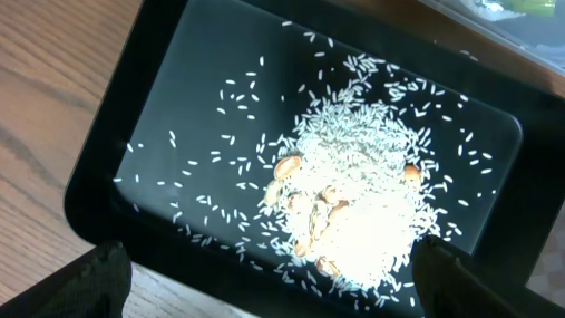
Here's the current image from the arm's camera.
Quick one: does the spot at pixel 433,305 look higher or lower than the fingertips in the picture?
lower
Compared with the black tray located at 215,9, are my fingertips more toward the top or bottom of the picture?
bottom
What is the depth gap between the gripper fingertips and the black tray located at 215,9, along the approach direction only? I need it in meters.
0.189m
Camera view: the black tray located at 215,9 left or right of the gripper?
left
